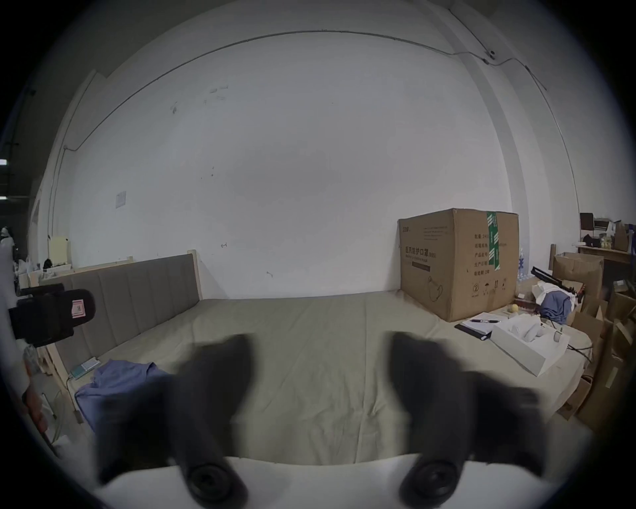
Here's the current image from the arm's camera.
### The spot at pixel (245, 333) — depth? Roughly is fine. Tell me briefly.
The camera depth at the spot at pixel (245, 333) is 74cm.

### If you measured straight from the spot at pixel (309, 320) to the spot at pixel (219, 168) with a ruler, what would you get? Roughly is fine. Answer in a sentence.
As the crow flies, the spot at pixel (309, 320) to the spot at pixel (219, 168) is 125cm.

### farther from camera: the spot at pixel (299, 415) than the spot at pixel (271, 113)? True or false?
false

